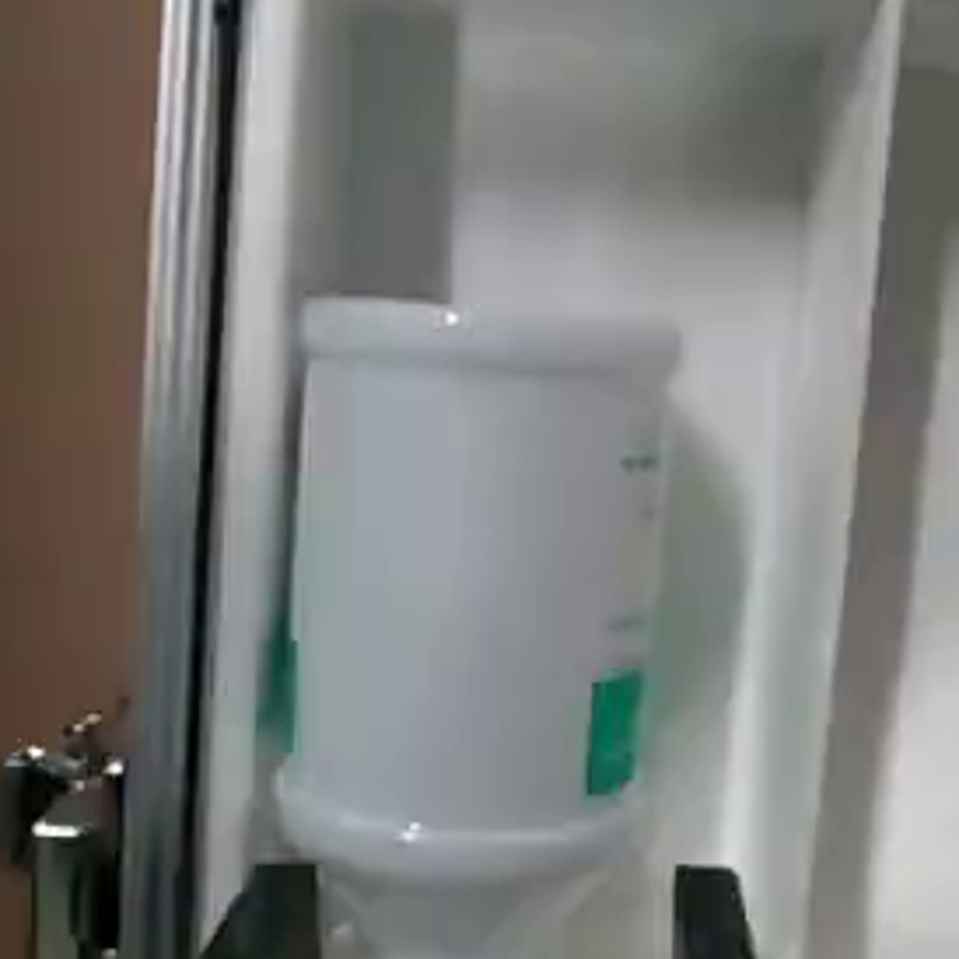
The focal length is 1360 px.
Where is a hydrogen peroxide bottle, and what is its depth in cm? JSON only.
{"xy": [463, 652], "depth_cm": 14.8}
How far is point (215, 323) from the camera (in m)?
0.152
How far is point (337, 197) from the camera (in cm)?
17.1
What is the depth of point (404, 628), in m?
0.149
